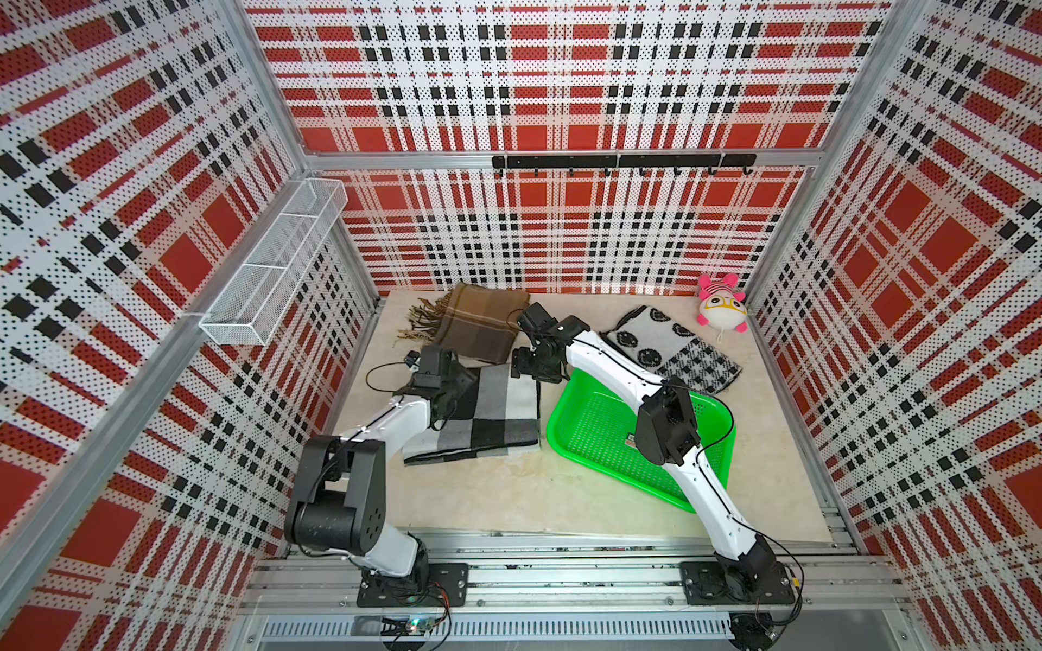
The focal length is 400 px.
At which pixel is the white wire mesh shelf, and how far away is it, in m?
(258, 298), 0.720 m
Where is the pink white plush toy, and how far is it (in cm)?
(723, 306), 110.9 cm
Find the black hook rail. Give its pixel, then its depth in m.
(571, 163), 0.899 m
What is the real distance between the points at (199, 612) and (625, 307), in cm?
113.2
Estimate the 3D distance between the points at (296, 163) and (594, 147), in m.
0.674
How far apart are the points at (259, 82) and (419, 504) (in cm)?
90.5
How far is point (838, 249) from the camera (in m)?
0.902
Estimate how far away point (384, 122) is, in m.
0.863
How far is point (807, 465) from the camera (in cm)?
92.1
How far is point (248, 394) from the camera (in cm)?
76.4
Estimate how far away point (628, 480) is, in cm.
79.0
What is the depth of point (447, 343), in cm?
109.2
